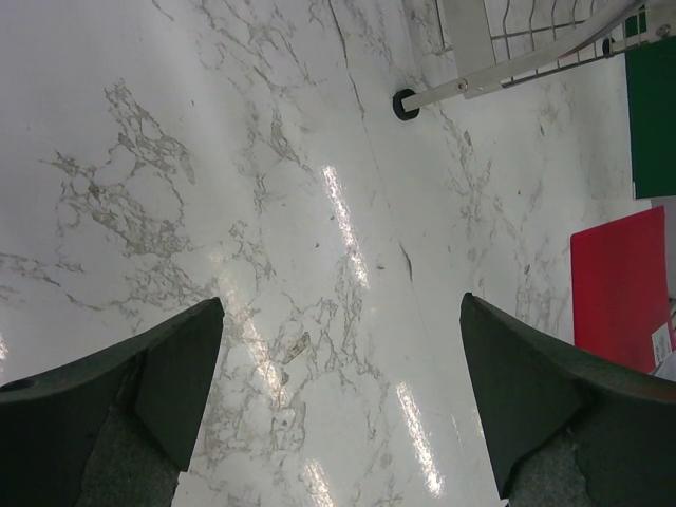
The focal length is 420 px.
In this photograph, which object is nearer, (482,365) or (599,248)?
(482,365)

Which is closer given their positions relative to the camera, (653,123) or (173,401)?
(173,401)

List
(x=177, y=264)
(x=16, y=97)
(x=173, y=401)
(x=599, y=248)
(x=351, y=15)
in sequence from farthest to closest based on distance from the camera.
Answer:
(x=599, y=248) → (x=351, y=15) → (x=177, y=264) → (x=16, y=97) → (x=173, y=401)

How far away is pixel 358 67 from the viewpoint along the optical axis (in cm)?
29.9

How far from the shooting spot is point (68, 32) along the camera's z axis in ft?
0.649

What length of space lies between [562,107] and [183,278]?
45.2cm

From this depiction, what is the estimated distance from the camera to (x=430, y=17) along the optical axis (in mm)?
339

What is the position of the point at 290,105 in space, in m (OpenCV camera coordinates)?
(-0.035, -0.098, 0.269)

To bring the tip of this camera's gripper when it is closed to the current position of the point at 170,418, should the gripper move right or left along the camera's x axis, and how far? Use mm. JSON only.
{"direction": "left", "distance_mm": 43}

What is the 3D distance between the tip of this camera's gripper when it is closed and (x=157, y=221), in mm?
132

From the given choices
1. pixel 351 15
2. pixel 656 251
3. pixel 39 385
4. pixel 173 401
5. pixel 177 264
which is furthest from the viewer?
pixel 656 251

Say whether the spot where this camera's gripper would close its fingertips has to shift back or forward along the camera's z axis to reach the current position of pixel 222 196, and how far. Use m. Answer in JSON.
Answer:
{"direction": "forward", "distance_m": 0.097}

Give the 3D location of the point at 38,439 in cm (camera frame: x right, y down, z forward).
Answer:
(-4.5, 2.7, 6.1)

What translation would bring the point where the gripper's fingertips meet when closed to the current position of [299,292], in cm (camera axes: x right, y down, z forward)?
(-2.9, 0.7, 13.2)

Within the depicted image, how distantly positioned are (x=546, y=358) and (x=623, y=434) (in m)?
0.026

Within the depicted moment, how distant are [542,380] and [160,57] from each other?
237 mm

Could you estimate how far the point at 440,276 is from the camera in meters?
0.362

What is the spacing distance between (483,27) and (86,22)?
0.226m

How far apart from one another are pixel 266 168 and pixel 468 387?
0.280 metres

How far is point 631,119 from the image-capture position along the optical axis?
1.890ft

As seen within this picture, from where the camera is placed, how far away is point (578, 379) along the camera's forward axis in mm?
75

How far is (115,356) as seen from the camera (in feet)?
0.299

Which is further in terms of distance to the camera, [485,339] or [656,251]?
[656,251]

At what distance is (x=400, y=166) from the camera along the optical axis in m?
0.328

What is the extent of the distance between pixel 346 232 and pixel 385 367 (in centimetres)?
11.3

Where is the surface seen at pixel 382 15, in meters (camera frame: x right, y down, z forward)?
(0.029, -0.180, 0.309)

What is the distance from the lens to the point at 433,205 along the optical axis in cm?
35.2
